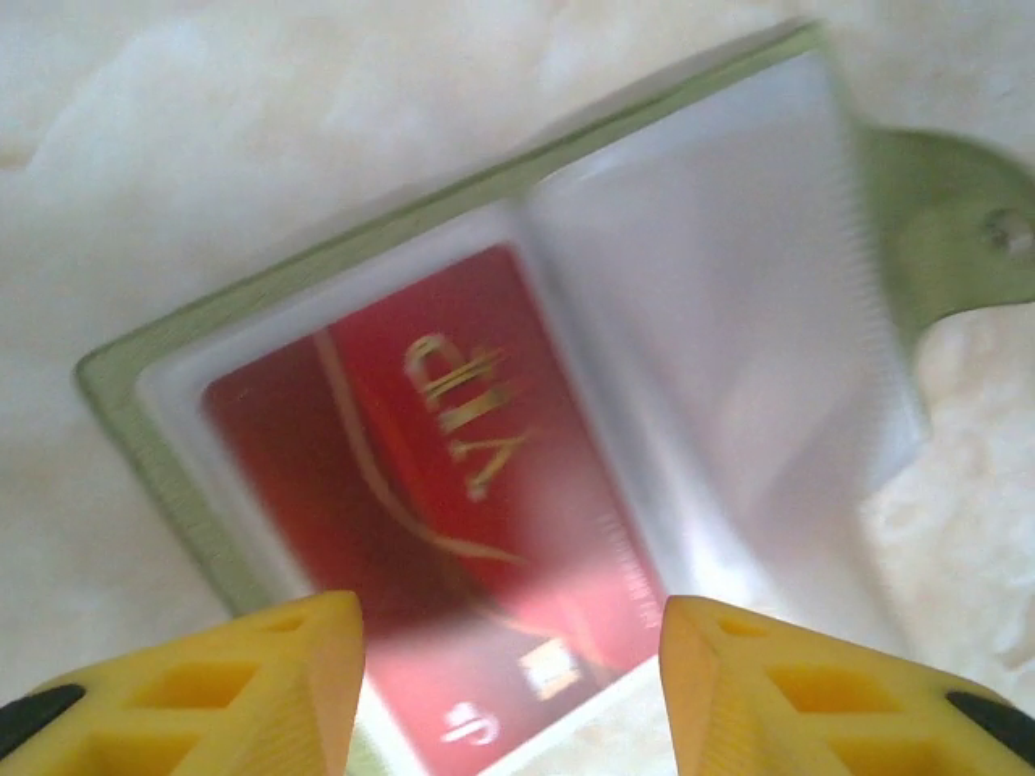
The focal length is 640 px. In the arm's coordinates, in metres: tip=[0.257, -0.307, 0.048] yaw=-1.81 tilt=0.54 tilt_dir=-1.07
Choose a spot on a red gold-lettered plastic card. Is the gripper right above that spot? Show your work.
Red gold-lettered plastic card: at (471, 518)
Spot straight below the gripper: (450, 560)
Error right in the image ≈ 0.004 m
Error up in the image ≈ 0.008 m
Image right, in the arm's axes = (cos(yaw), sin(yaw)) = (cos(-1.81), sin(-1.81)) = (-0.237, -0.972)
Image up, in the arm's axes = (-sin(yaw), cos(yaw)) = (0.972, -0.237)
Move = error right * image right + error up * image up = 0.004 * (-0.237, -0.972) + 0.008 * (0.972, -0.237) = (0.007, -0.006) m
Goal = tip + move = (0.257, -0.307) + (0.007, -0.006) = (0.264, -0.313) m
Length of the move = sqrt(0.007^2 + (-0.006)^2) = 0.009 m
Lined up (within 0.02 m)? 0.009 < 0.02, so yes
